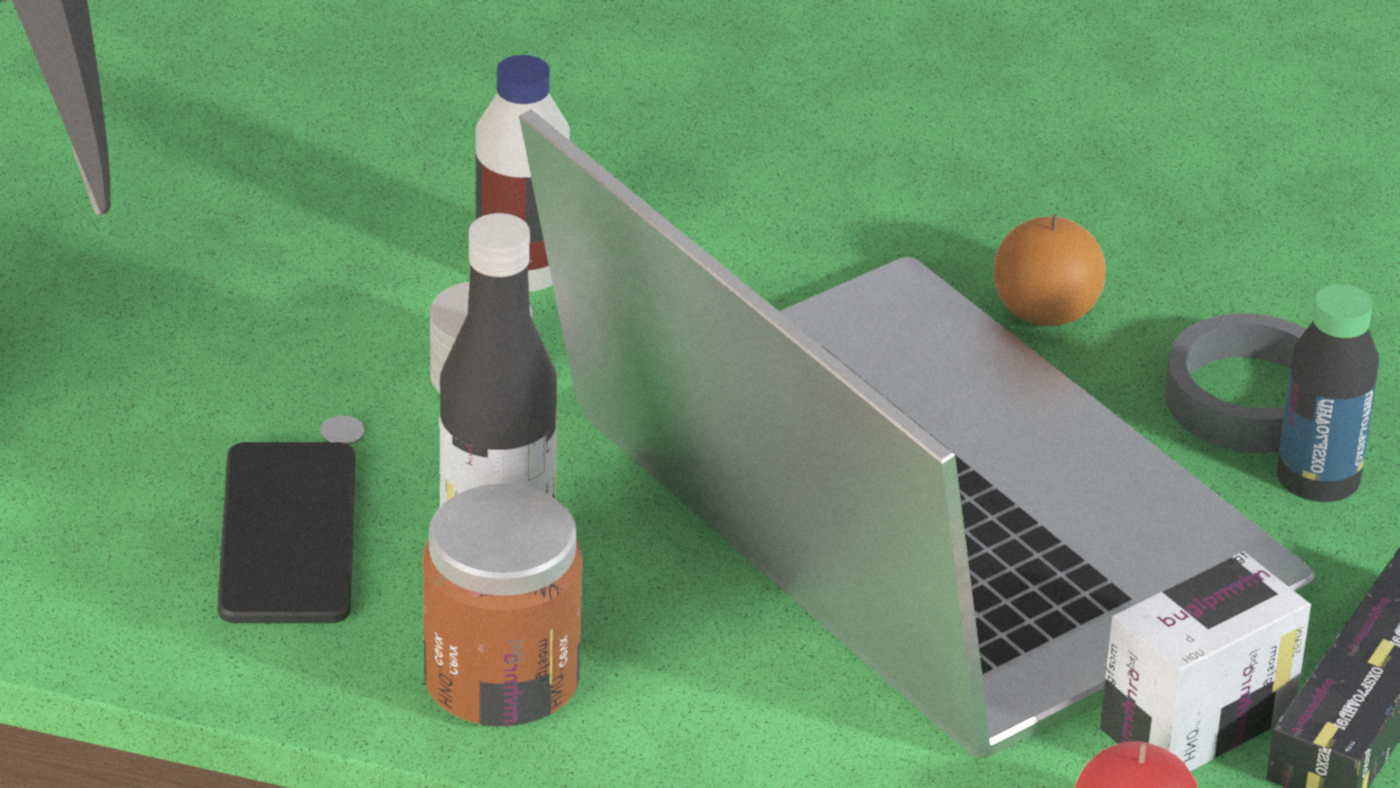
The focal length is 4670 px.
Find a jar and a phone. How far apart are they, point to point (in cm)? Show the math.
Jar: at (502, 605), depth ≈ 232.5 cm
Phone: at (287, 533), depth ≈ 248.2 cm
Gap across the image ≈ 12.5 cm
Depth gap = 248.2 - 232.5 = 15.7 cm
Total distance = √(gap across the image² + depth gap²) = √(12.5² + 15.7²) = 20.1 cm
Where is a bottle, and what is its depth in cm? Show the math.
Position in the image: (1329, 398)
Edge pixels: (1288, 386), (1373, 399)
Apparent span = √((1373 - 1288)² + (399 - 386)²) = 86 px
True span ≈ 4.6 cm
Depth = focal length × true span / apparent span = 4670 × 4.6 / 86 = 249.8 cm
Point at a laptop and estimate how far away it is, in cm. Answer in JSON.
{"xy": [870, 471], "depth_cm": 229.0}
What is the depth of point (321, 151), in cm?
277.0
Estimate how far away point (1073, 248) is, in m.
2.62
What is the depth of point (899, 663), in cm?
238.9
